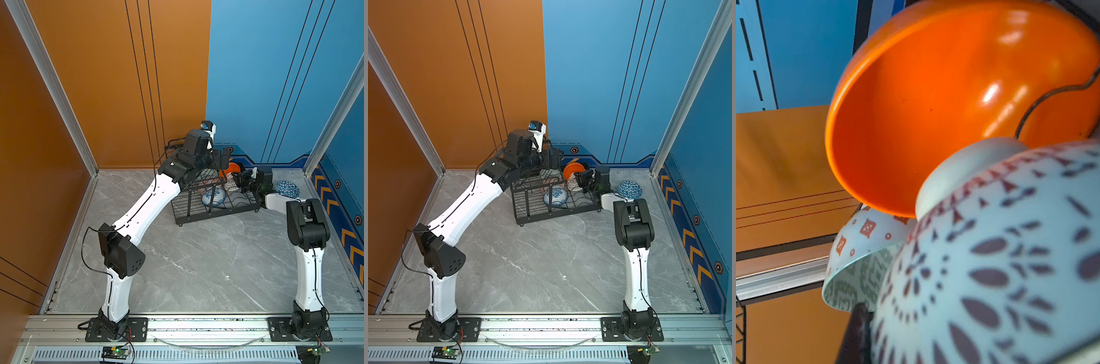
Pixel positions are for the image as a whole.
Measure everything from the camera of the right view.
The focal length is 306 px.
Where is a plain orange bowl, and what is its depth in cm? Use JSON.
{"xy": [952, 92], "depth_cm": 14.3}
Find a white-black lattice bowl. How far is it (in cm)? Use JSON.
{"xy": [1070, 257], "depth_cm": 5.0}
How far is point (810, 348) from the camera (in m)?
0.720
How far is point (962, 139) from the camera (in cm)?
15.8
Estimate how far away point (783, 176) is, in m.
0.384
